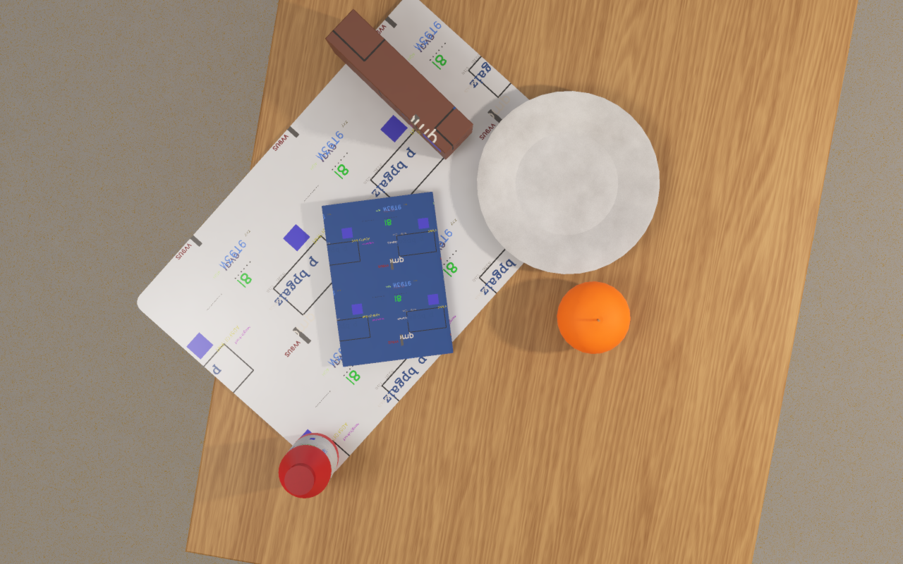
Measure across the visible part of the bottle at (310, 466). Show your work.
Actual size ≈ 5.2 cm
Opposite edges: (288, 451), (329, 479)
Size in the image = √((329 - 288)² + (479 - 451)²) = 50 px
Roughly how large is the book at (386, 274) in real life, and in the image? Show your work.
Actual size ≈ 17.8 cm
Opposite edges: (377, 199), (398, 360)
Size in the image = √((398 - 377)² + (360 - 199)²) = 162 px
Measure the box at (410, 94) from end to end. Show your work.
Actual size ≈ 17.3 cm
Opposite edges: (338, 25), (460, 143)
Size in the image = √((460 - 338)² + (143 - 25)²) = 170 px
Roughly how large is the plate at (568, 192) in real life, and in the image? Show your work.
Actual size ≈ 19.8 cm
Opposite edges: (568, 91), (568, 273)
Size in the image = 273 - 91 = 182 px
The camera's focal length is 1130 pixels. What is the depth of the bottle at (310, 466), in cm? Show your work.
Distance = focal length · actual size / size in the image = 1130 · 5.2 / 50 = 117.5 cm
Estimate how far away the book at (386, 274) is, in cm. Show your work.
Distance = focal length · actual size / size in the image = 1130 · 17.8 / 162 = 124.2 cm
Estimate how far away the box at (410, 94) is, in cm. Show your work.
Distance = focal length · actual size / size in the image = 1130 · 17.3 / 170 = 115.0 cm
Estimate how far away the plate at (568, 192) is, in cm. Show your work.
Distance = focal length · actual size / size in the image = 1130 · 19.8 / 182 = 122.9 cm
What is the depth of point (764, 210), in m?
1.249
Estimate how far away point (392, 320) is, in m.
1.237
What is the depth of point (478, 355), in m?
1.256
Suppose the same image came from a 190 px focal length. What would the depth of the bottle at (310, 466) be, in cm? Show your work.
Distance = focal length · actual size / size in the image = 190 · 5.2 / 50 = 19.8 cm
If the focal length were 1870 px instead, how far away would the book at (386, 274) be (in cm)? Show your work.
Distance = focal length · actual size / size in the image = 1870 · 17.8 / 162 = 205.5 cm
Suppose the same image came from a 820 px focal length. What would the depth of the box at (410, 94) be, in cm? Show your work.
Distance = focal length · actual size / size in the image = 820 · 17.3 / 170 = 83.4 cm
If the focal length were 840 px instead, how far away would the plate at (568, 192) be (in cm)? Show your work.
Distance = focal length · actual size / size in the image = 840 · 19.8 / 182 = 91.4 cm
